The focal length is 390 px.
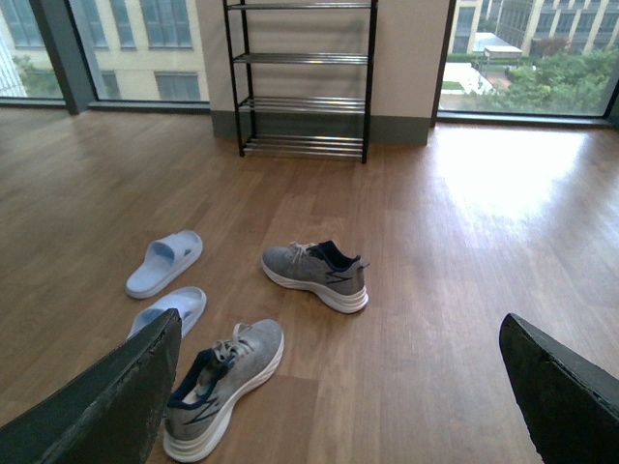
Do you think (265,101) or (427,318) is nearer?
(427,318)

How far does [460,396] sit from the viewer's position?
0.65 metres

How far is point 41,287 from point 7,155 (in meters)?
1.11

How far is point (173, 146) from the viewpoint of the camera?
1.73 m

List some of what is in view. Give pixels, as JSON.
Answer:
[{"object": "rack", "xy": [302, 77]}]

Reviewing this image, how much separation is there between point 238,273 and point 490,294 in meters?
0.58

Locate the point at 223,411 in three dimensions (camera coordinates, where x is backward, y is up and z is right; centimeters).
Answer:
(-58.2, -26.6, -13.0)

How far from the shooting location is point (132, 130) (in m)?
1.93

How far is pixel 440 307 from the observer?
2.701 ft

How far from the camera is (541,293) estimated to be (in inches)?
33.84

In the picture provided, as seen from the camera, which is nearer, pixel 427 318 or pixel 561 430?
pixel 561 430

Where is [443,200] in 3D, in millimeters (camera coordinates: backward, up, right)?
(-1255, 117, 436)

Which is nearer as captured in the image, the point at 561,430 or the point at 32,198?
the point at 561,430

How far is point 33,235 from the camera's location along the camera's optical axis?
1.09 m

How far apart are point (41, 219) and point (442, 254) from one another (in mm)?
1184

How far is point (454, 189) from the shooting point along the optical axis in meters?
1.32

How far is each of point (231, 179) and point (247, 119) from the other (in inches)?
18.11

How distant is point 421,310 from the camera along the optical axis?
818 millimetres
